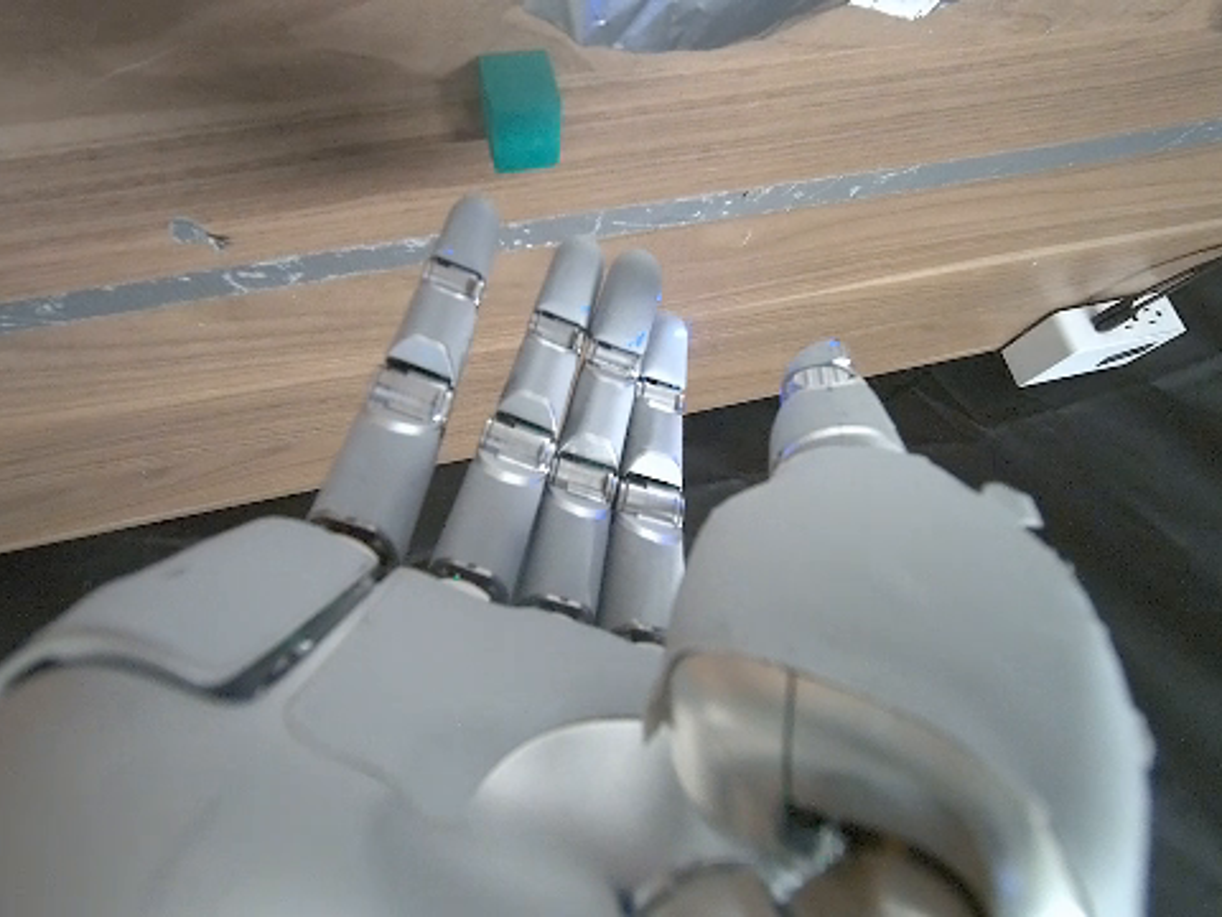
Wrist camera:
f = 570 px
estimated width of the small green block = 27 mm
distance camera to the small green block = 200 mm
